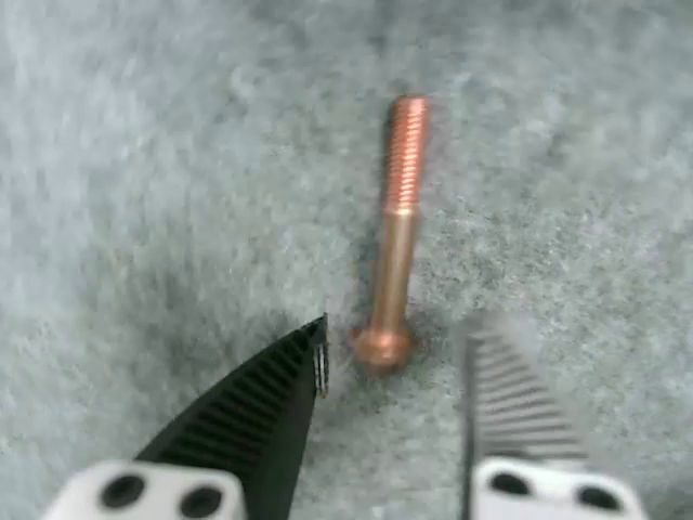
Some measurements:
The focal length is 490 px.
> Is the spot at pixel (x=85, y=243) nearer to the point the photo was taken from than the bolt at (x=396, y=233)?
No.
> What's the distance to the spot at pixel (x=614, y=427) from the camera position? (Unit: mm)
About 152 millimetres.
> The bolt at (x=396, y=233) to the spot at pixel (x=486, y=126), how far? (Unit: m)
About 0.036 metres.
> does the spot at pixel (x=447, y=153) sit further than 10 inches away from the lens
No.
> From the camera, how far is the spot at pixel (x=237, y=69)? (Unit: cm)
About 13.1 centimetres.
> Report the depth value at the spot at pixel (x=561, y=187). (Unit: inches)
About 5.0 inches.
